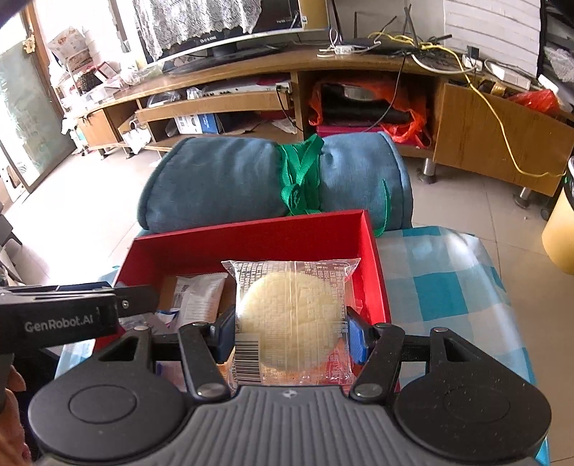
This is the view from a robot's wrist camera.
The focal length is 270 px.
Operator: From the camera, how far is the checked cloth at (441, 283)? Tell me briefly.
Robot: In this image, the depth of the checked cloth at (441, 283) is roughly 26.4 centimeters.
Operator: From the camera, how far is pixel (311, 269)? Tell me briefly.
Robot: In this image, the depth of pixel (311, 269) is roughly 14.0 centimeters.
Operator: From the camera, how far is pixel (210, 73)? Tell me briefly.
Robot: In this image, the depth of pixel (210, 73) is roughly 69.7 centimeters.
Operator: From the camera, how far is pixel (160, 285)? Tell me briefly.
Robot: In this image, the depth of pixel (160, 285) is roughly 33.1 centimeters.
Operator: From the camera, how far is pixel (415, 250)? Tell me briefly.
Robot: In this image, the depth of pixel (415, 250) is roughly 29.6 centimeters.
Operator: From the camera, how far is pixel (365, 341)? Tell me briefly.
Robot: In this image, the depth of pixel (365, 341) is roughly 9.5 centimeters.
